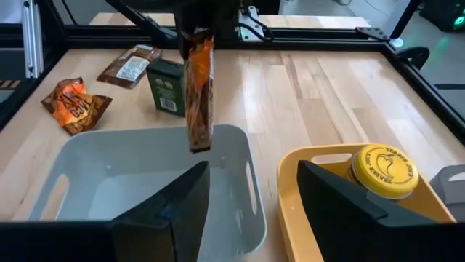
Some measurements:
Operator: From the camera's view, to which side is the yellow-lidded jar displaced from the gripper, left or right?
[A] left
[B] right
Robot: [B] right
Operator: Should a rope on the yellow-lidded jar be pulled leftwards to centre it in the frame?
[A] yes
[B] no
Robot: [A] yes
